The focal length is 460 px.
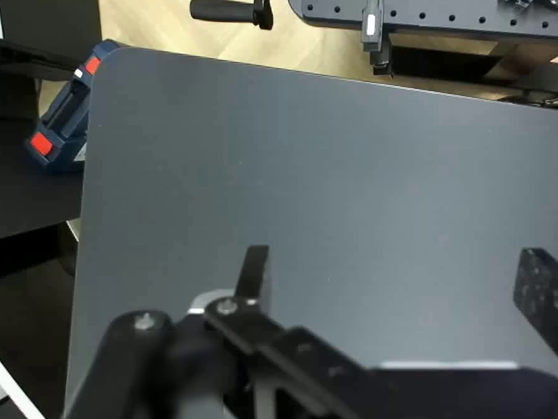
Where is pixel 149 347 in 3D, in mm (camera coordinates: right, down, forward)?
(-28, 29, 101)

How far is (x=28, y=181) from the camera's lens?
1.161 m

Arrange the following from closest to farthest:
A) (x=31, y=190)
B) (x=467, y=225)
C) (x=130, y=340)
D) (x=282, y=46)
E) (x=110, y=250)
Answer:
1. (x=130, y=340)
2. (x=467, y=225)
3. (x=110, y=250)
4. (x=31, y=190)
5. (x=282, y=46)

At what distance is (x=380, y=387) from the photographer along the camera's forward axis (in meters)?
0.078

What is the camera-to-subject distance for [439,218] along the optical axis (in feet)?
1.645

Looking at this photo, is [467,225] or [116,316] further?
[116,316]

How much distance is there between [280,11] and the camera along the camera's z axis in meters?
1.328

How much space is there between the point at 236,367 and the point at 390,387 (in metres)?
0.044

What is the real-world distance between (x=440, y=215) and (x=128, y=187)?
0.389 meters

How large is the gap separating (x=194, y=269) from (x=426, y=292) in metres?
0.287

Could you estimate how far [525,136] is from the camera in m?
0.467

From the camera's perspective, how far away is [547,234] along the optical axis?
0.473 m

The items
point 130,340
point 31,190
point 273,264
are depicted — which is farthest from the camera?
point 31,190

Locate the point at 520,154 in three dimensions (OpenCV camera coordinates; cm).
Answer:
(25.4, -5.8, 47.0)

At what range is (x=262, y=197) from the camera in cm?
55.6

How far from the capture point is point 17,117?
4.666ft

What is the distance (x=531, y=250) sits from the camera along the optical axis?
148 mm

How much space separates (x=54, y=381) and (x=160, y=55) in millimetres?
1019

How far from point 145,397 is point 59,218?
1107 mm

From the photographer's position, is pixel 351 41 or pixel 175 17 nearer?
pixel 351 41

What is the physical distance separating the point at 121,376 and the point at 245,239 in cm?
47.8

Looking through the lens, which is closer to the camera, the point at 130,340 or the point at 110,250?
the point at 130,340

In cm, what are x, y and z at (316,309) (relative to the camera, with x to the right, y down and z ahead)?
(4.6, 12.1, 55.5)
